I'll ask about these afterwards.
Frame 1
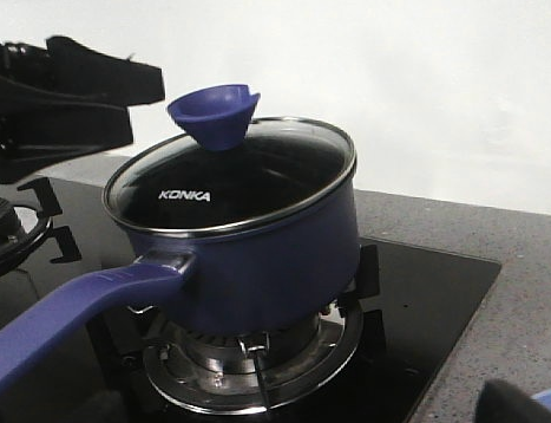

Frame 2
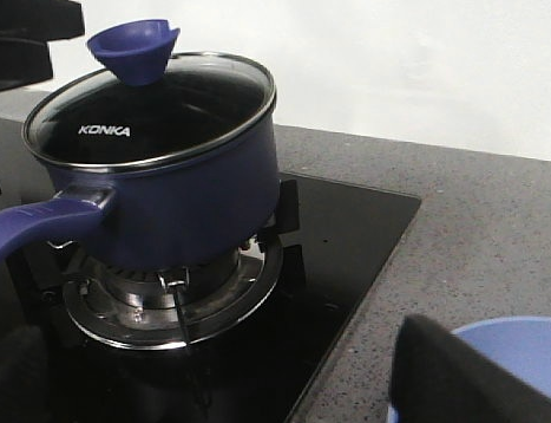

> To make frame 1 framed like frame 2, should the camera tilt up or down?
down
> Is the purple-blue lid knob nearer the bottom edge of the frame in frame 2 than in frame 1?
no
